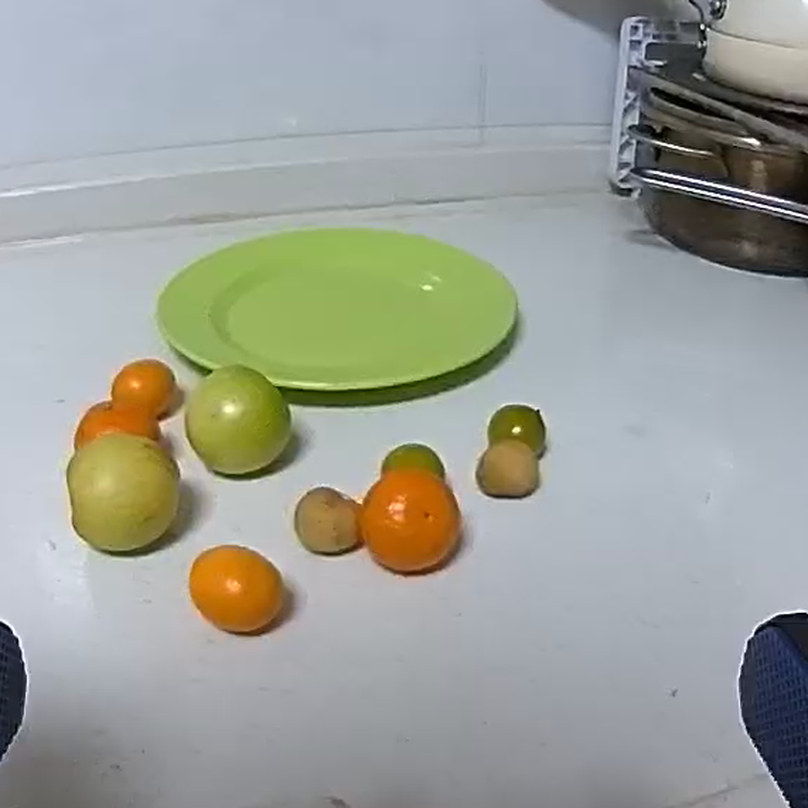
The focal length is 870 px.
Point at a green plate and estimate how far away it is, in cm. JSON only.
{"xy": [319, 307], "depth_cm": 56.0}
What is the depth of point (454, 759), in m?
0.27
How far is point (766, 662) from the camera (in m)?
0.10
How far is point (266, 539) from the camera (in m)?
0.37
